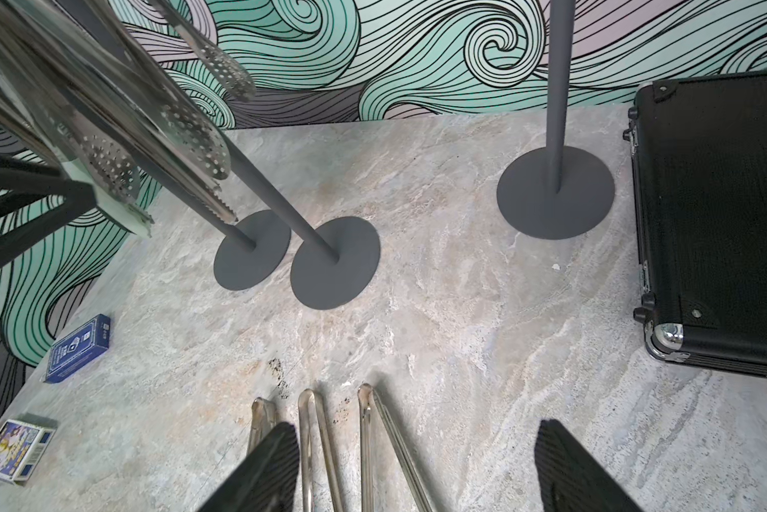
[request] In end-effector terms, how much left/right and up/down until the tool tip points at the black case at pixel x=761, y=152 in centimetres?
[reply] right 34 cm, up 1 cm
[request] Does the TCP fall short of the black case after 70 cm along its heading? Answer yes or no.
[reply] no
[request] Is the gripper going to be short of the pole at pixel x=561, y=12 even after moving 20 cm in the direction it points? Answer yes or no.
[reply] yes
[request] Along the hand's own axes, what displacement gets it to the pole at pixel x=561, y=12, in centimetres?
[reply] right 12 cm, up 12 cm, forward 26 cm
